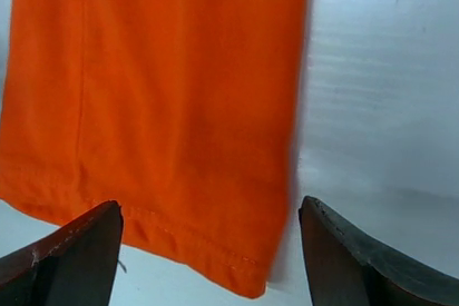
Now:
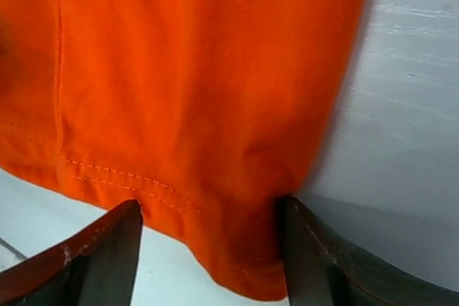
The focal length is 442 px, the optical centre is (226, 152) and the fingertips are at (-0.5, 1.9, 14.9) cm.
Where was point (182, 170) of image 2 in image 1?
[174, 201]
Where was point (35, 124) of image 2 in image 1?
[50, 171]
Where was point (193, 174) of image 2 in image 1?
[184, 202]
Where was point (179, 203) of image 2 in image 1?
[172, 227]
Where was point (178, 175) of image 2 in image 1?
[172, 205]
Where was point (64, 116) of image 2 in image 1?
[81, 164]
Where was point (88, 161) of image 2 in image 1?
[98, 199]
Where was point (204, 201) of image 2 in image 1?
[194, 221]
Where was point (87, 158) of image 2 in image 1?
[98, 197]
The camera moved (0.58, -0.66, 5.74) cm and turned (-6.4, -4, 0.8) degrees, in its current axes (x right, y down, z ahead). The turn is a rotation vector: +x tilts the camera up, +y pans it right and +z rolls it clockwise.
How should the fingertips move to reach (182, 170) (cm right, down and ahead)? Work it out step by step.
In image 1: (174, 201)
Lens distortion: small
Corrected for the turn = (174, 201) rotated by (6.4, 4, -0.8) degrees = (206, 152)
Disparity in x = 206 - 182 = 24 px
Pixels from centre = 206 - 226 = -20 px
Depth = (focal length * move right - pixels from centre * move ahead) / disparity = (442 * 0.58 - (-20) * 5.74) / 24 = (256.36 - (-114.8)) / 24 = 371.16 / 24 = 15.5 cm
Right of the camera = (x - centre x) * depth / focal length = (182 - 226) * 15.5 / 442 = -1.5 cm
Down from the camera = (y - centre y) * depth / focal length = (170 - 152) * 15.5 / 442 = 0.6 cm
From the fingertips = (right, down, depth) - fingertips = (-1.5, 0.6, 15.5) - (-0.5, 1.9, 14.9) = (-1.0, -1.3, 0.6) cm
Is that point where the fingertips would close? maybe
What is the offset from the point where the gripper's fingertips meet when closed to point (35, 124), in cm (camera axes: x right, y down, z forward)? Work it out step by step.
In image 1: (50, 171)
Lens distortion: small
Corrected for the turn = (50, 171) rotated by (6.4, 4, -0.8) degrees = (85, 124)
Disparity in x = 85 - 35 = 50 px
Pixels from centre = 85 - 226 = -141 px
Depth = (focal length * move right - pixels from centre * move ahead) / disparity = (442 * 0.58 - (-141) * 5.74) / 50 = (256.36 - (-809.34)) / 50 = 1065.7 / 50 = 21.3 cm
Right of the camera = (x - centre x) * depth / focal length = (35 - 226) * 21.3 / 442 = -9.2 cm
Down from the camera = (y - centre y) * depth / focal length = (124 - 152) * 21.3 / 442 = -1.3 cm
From the fingertips = (right, down, depth) - fingertips = (-9.2, -1.3, 21.3) - (-0.5, 1.9, 14.9) = (-8.7, -3.2, 6.4) cm
Is that point where the fingertips would close? no
